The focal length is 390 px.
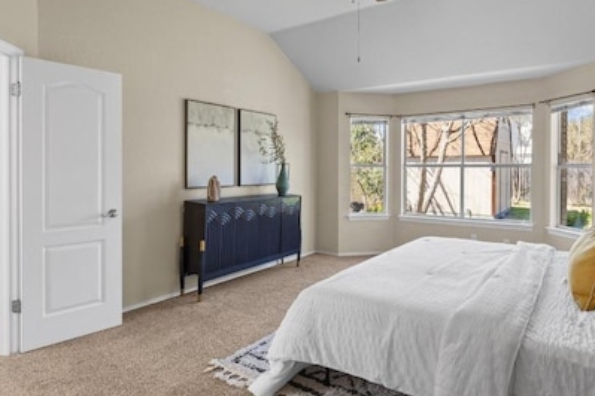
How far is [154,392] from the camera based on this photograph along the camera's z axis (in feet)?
8.04

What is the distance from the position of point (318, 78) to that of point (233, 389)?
409 centimetres

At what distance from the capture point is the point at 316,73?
17.3 ft

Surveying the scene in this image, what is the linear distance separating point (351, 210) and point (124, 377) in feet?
12.2

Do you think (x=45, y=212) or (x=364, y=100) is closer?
(x=45, y=212)

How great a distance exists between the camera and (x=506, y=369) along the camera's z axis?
5.00ft

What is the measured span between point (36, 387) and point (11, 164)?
1.45 meters

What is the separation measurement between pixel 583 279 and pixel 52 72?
3622 mm

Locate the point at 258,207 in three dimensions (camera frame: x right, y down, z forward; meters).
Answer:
(-0.38, 0.09, 4.41)

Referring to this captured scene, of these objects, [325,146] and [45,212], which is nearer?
[45,212]

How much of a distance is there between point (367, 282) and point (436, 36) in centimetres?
306

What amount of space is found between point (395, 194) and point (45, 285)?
13.7 feet

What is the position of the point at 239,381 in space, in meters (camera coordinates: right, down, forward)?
(-0.31, 1.07, 2.48)

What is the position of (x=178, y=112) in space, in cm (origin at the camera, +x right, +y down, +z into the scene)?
(-113, -86, 400)

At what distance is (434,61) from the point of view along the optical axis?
4.31 m

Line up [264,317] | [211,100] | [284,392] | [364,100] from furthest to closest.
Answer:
[364,100] → [211,100] → [264,317] → [284,392]

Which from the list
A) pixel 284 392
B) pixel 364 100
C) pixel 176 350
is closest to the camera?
pixel 284 392

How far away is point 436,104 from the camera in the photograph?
5160 millimetres

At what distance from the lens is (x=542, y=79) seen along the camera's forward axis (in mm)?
4277

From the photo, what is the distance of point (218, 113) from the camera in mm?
4332

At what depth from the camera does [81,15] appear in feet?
10.8

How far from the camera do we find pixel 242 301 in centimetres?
389

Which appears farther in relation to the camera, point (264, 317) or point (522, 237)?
point (522, 237)
